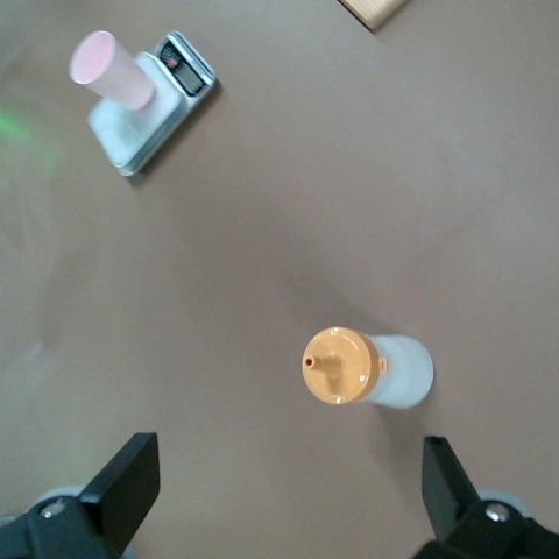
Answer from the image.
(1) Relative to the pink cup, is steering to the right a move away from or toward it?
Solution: away from
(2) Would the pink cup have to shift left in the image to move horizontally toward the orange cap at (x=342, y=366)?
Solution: no
